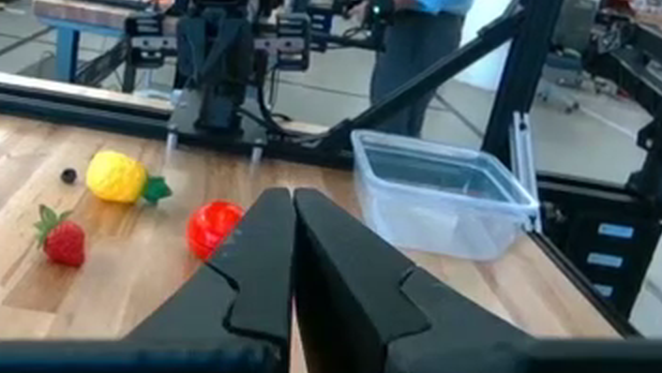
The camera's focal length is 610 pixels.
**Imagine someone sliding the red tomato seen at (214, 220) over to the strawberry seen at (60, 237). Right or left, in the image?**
left

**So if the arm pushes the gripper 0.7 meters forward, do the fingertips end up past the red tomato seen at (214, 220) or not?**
yes

